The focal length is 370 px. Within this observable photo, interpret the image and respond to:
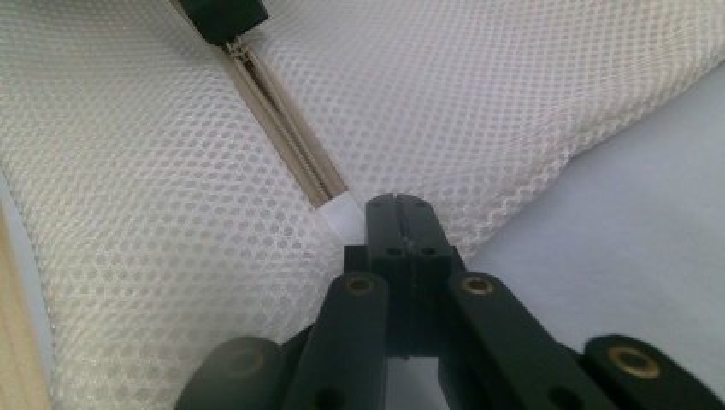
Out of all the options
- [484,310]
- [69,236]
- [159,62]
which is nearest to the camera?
[484,310]

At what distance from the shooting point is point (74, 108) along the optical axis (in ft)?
0.38

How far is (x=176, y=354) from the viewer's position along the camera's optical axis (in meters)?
0.07

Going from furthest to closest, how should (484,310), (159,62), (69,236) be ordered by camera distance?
1. (159,62)
2. (69,236)
3. (484,310)

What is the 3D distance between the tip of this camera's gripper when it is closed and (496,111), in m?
0.05

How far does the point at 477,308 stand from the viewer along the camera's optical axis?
6.1 centimetres

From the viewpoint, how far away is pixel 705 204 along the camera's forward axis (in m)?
0.12

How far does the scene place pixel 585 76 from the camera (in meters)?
0.13

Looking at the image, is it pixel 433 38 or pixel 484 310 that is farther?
pixel 433 38

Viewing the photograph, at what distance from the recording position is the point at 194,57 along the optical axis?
0.13 m

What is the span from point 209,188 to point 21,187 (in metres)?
0.05

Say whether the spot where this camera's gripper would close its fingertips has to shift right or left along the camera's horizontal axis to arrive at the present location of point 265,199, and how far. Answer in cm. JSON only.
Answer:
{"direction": "left", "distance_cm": 3.3}

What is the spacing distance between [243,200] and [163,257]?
22mm

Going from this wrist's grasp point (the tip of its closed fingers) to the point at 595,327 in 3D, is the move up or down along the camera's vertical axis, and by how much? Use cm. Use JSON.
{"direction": "down", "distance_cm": 2.9}

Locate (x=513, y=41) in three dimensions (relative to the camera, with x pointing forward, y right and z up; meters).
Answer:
(0.145, 0.060, 0.064)

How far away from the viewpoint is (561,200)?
0.12 metres

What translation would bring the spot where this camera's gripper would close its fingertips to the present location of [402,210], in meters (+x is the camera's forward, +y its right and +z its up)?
(-0.024, 0.001, 0.005)

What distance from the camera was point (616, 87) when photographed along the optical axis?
0.12 metres

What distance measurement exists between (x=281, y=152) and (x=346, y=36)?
2.96 inches

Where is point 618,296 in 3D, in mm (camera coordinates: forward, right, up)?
(111, 77, -28)

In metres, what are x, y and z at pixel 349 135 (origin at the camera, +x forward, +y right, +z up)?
(0.107, -0.004, 0.020)

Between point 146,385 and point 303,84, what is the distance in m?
0.09

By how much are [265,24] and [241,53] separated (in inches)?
1.11

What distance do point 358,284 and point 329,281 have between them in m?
0.02

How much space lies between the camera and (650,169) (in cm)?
13.3

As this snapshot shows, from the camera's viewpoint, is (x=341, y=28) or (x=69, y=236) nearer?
(x=69, y=236)

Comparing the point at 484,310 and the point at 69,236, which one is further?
the point at 69,236
